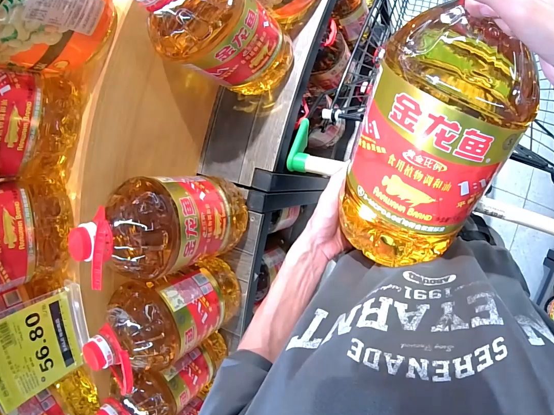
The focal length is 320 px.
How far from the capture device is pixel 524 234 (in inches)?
43.35

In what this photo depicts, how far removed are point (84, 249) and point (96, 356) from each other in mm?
154

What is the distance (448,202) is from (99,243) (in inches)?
14.41

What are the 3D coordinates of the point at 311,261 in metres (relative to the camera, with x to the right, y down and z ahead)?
(0.045, 0.070, 0.405)

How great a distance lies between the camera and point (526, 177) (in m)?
1.075

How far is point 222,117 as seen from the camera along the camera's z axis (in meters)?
0.651

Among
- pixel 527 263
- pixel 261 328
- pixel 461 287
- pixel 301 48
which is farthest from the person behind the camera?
pixel 527 263

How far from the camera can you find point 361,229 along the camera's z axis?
36.5 cm

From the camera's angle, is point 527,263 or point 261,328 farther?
point 527,263

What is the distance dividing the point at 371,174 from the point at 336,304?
0.143 metres

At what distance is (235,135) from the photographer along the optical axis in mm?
640

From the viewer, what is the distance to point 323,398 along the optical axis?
7.05 inches

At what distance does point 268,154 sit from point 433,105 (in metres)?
0.420

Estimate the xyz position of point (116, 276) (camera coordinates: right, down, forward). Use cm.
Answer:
(-29.7, 11.0, 50.8)

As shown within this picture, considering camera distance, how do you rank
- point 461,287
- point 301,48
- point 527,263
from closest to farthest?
point 461,287 < point 301,48 < point 527,263

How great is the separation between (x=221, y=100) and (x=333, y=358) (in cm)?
58.8

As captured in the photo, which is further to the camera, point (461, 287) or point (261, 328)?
point (261, 328)

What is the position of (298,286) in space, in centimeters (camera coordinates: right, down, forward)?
(2.7, 10.4, 40.4)

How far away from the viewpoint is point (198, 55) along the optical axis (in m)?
0.412

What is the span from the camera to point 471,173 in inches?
9.20

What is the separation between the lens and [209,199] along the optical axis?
514 millimetres

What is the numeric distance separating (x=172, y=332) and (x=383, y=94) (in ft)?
1.414
